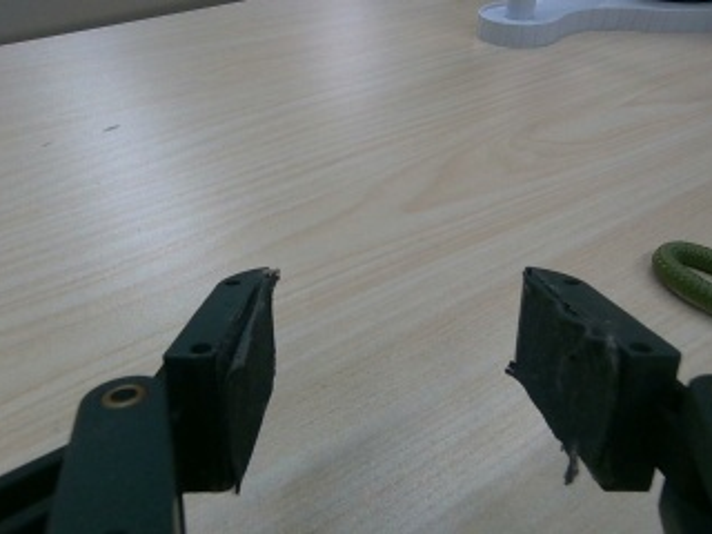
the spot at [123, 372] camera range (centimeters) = 15
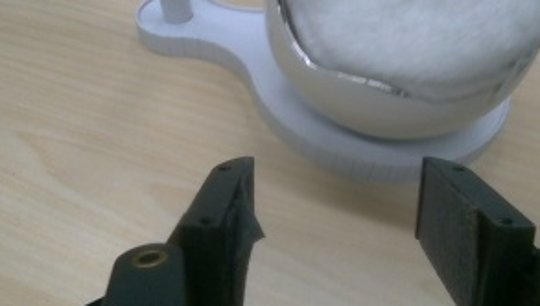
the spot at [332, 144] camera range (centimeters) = 22
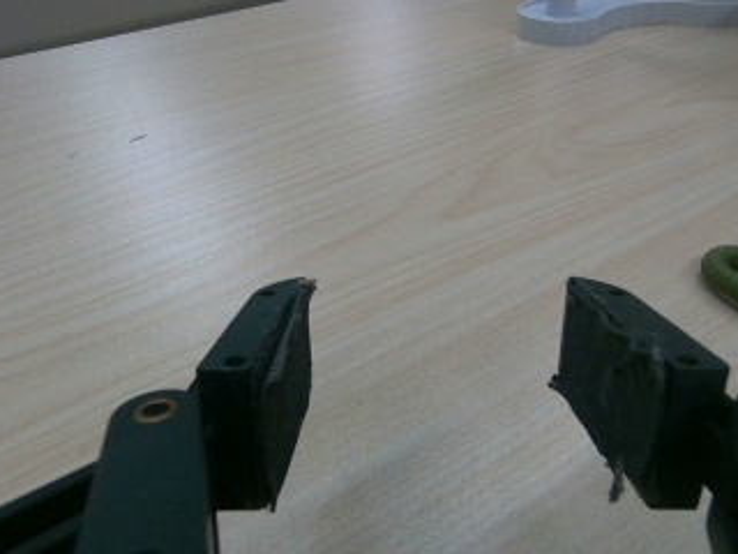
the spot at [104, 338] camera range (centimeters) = 17
